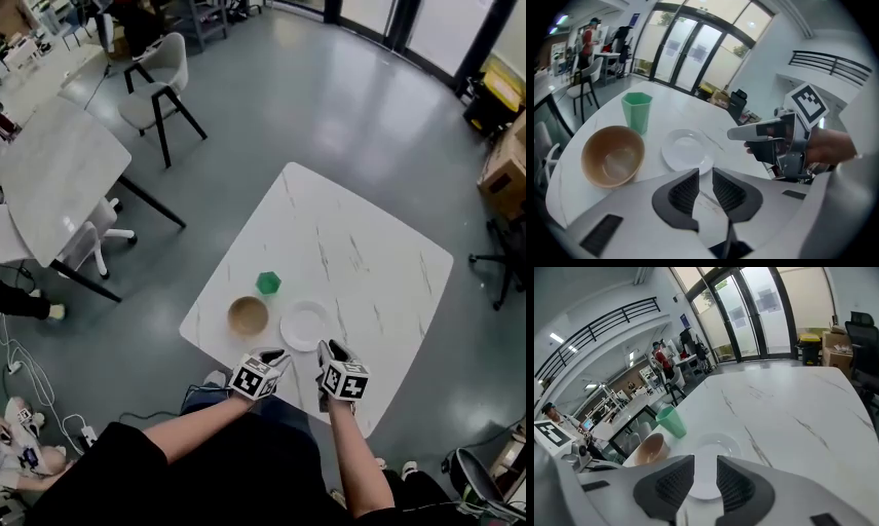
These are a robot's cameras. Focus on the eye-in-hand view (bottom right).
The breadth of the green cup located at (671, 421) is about 54 millimetres.
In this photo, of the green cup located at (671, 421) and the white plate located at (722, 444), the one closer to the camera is the white plate.
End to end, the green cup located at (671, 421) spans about 103 millimetres.
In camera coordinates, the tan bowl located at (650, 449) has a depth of 293 millimetres.
